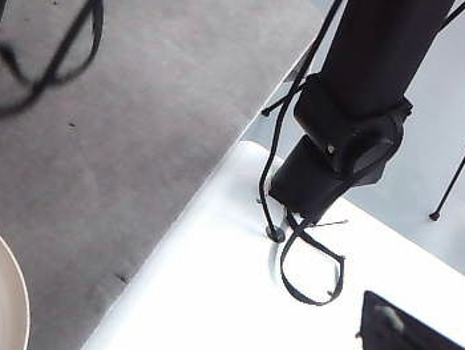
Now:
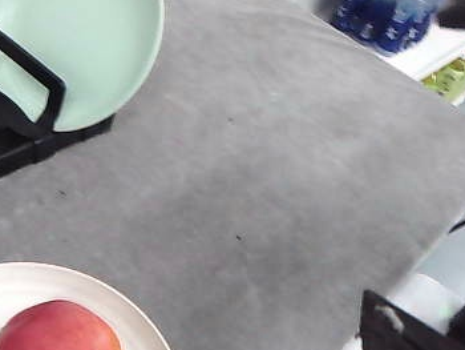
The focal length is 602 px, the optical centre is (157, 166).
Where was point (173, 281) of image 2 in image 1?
[5, 175]
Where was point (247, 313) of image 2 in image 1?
[85, 197]
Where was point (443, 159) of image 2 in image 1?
[264, 32]
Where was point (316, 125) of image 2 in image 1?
[144, 5]
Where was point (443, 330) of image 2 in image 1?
[266, 189]
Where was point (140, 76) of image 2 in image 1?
out of view
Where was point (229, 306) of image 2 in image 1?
[66, 193]
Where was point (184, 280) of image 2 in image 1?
[16, 173]
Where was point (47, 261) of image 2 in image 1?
out of view
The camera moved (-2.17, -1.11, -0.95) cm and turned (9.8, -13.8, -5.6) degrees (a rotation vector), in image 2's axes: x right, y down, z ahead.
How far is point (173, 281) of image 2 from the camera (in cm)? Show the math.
Same point in image 1: (5, 175)
Lens distortion: small
Corrected for the turn = (5, 175) rotated by (-9.8, 13.8, 5.6) degrees = (147, 270)
Shift in x = 147 - 173 = -26 px
Pixels from centre = 147 - 157 = -10 px
Depth = (focal length × move right - pixels from centre × move ahead) / shift = (602 × (-2.17) - (-10) × (-0.95)) / (-26) = (-1306.34 - 9.5) / (-26) = -1315.84 / (-26) = 50.6 cm
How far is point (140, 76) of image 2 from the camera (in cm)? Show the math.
Same point in image 1: out of view, so can't triangulate
Depth ≈ 53.6 cm
